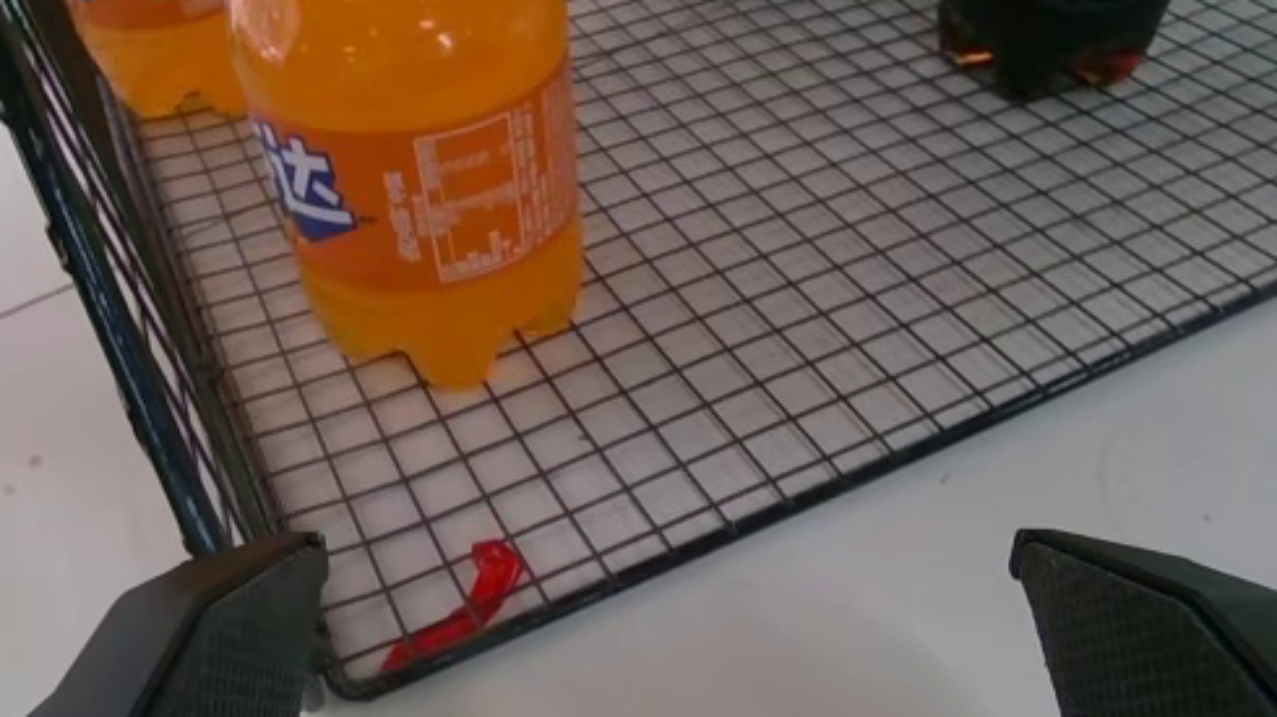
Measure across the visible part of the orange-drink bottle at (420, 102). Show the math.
True span: about 5.7 cm
Endpoints: (256, 123), (569, 85)
Span in pixels = sqrt((569 - 256)^2 + (123 - 85)^2) = 315 px
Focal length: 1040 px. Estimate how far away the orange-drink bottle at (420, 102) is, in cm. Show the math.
Depth = focal length * true span / span in pixels = 1040 * 5.7 / 315 = 18.8 cm
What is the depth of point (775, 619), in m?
0.181
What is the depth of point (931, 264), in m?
0.239
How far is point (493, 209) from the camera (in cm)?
19.2
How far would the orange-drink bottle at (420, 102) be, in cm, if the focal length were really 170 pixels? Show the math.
Depth = focal length * true span / span in pixels = 170 * 5.7 / 315 = 3.1 cm
